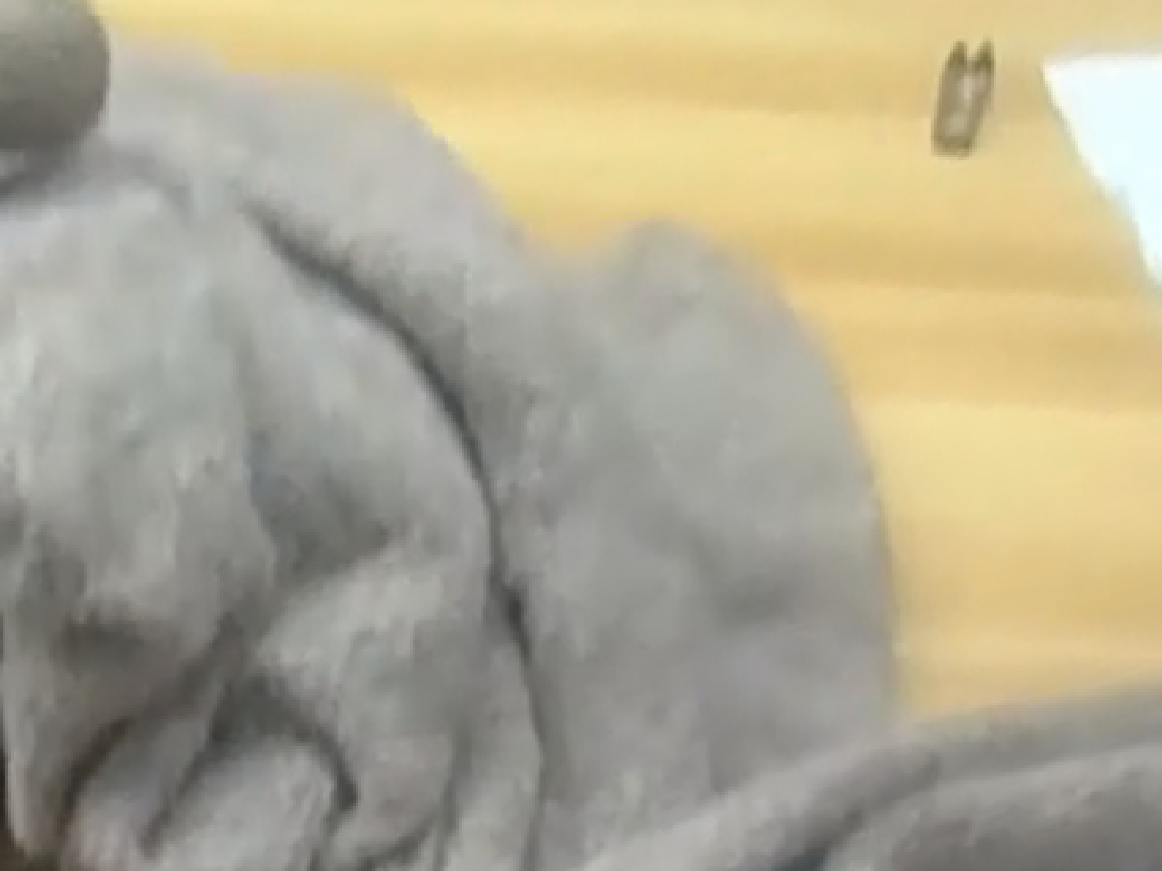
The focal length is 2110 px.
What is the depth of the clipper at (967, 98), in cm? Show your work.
Edges: (984, 39), (961, 156)
Real size ≈ 5.5 cm
Size in the image = sqrt((984 - 961)^2 + (156 - 39)^2) = 119 px
Distance = focal length * real size / size in the image = 2110 * 5.5 / 119 = 97.5 cm
